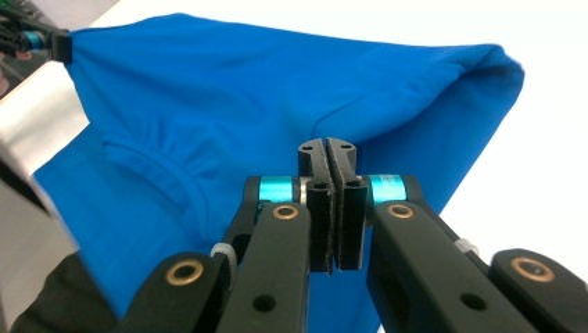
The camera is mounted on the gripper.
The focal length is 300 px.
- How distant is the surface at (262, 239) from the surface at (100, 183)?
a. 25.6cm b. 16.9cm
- a
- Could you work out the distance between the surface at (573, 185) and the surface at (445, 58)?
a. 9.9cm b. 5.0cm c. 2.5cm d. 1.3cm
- a
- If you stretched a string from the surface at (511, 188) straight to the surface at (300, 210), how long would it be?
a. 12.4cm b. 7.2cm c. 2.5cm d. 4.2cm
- a
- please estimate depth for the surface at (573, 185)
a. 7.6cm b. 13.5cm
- b
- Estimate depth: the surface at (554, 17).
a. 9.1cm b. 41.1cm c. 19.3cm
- c
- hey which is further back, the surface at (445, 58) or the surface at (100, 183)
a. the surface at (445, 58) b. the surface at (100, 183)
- b
